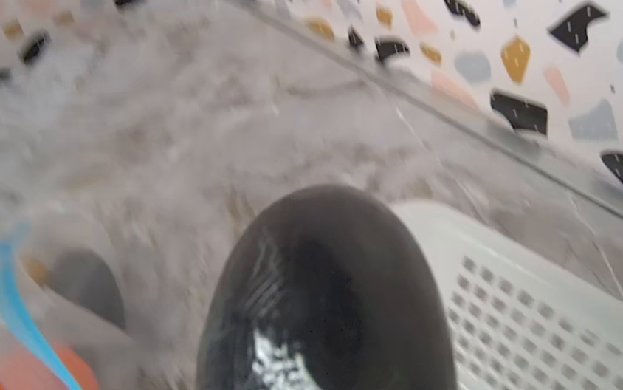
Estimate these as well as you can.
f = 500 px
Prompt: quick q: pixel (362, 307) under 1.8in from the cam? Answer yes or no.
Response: no

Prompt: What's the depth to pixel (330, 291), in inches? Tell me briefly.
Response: The camera is 2.9in from pixel (330, 291).

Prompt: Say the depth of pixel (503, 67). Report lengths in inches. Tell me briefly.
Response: I'd say 16.7in.

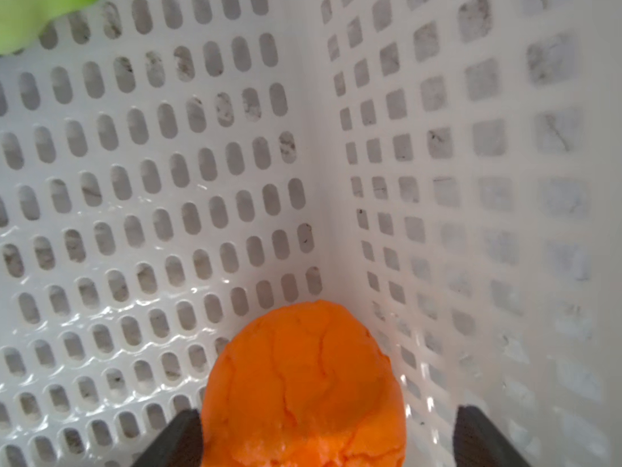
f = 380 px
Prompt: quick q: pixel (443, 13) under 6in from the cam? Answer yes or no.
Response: yes

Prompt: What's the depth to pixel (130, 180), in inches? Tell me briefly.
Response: The camera is 5.4in from pixel (130, 180).

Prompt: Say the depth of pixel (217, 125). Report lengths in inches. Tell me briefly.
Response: I'd say 5.4in.

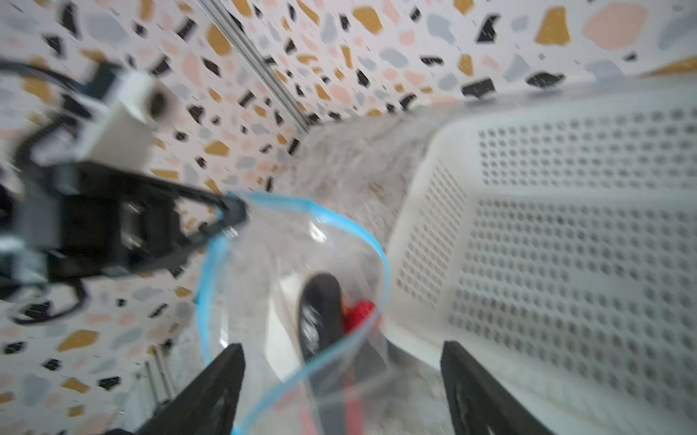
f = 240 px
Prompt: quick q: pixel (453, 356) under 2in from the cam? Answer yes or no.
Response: no

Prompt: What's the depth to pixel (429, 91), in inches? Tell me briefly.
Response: The camera is 20.5in from pixel (429, 91).

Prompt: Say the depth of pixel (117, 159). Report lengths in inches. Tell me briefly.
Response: I'd say 6.9in.

